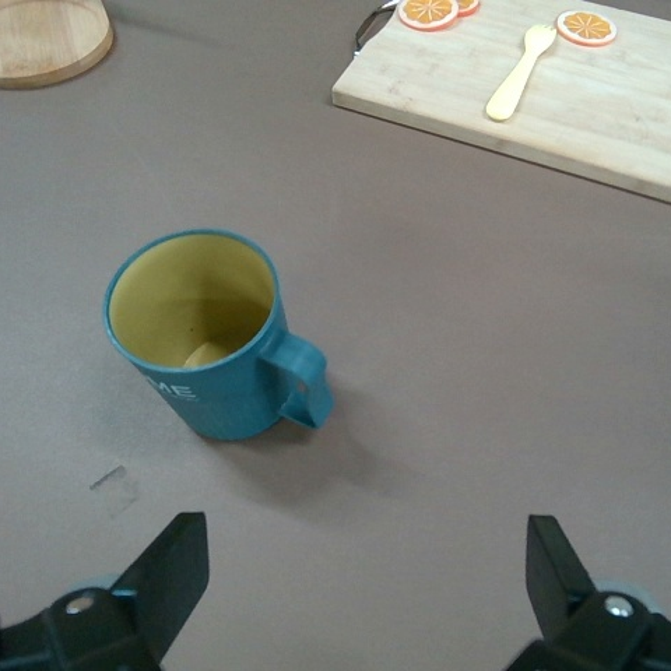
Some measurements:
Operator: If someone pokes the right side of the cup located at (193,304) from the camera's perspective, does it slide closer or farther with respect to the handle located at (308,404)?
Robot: Farther.
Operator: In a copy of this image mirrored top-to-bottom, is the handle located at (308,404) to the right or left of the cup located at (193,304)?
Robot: Right.
